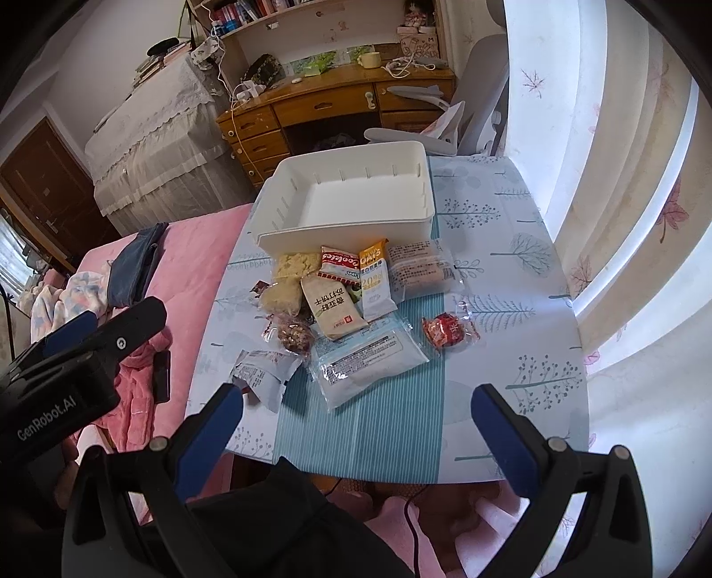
### Which one is less deep in the scene, point 281,382 or point 464,247? Answer in a sentence.
Point 281,382 is nearer the lens.

### Give the depth of point 570,232 relative to the camera. Tell me briefly.
Close to 0.328 m.

### At what distance from the camera does point 460,372 appear? Tell me briefly.
Roughly 0.342 m from the viewpoint.

### distance camera point 330,248
Tell me briefly.
Approximately 0.436 m.

### Estimate how far from the lens point 477,328 is. Answer in a sentence.
The camera is 0.365 m from point 477,328.

